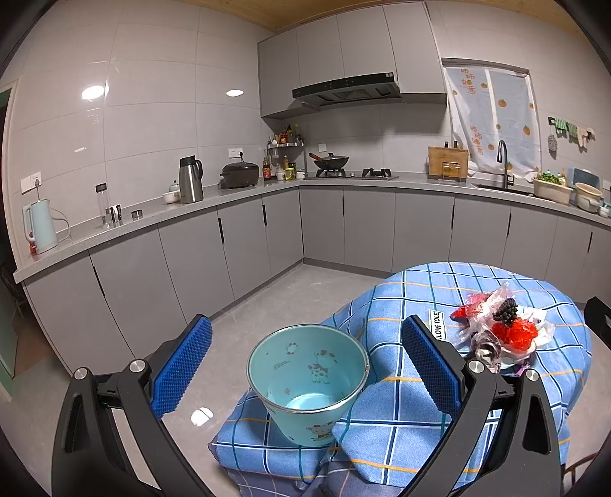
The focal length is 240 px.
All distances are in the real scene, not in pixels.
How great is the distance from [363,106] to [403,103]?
1.295 ft

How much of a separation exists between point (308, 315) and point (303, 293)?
0.913ft

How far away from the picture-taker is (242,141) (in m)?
2.037

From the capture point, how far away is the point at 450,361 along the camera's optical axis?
0.070 meters

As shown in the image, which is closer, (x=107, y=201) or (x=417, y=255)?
(x=107, y=201)

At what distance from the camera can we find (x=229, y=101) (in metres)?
1.789

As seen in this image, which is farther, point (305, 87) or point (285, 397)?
point (305, 87)

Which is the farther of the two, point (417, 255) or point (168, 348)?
point (417, 255)

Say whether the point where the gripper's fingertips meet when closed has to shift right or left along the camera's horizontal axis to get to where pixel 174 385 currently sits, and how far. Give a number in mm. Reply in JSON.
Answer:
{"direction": "left", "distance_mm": 51}

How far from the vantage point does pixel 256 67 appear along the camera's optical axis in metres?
1.918

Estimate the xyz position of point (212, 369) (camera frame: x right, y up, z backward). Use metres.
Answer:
(-0.490, -0.620, -1.063)

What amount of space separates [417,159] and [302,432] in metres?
2.139

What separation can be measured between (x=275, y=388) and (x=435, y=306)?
0.415 meters

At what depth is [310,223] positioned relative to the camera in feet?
6.651

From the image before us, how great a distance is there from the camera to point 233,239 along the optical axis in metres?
1.459

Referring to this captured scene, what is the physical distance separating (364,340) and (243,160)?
6.841 ft

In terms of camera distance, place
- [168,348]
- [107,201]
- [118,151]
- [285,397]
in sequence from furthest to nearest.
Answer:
[118,151] > [107,201] > [285,397] > [168,348]

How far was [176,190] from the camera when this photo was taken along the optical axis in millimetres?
1465

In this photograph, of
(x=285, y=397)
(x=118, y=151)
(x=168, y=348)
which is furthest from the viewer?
(x=118, y=151)

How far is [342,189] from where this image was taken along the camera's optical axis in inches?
69.10

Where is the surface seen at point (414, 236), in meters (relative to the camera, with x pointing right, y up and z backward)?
(0.781, 0.109, -1.564)

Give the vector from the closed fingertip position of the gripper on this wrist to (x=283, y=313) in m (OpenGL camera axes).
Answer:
(-0.146, -0.380, -1.401)

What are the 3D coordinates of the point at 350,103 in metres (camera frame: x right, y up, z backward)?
(0.438, 1.455, -1.969)

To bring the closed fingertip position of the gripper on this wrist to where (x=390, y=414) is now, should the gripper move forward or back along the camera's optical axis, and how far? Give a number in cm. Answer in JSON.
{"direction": "forward", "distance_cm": 16.0}

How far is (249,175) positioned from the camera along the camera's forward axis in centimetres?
172.9

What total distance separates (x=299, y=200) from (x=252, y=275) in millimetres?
775

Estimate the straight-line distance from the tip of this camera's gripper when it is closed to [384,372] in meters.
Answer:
0.292
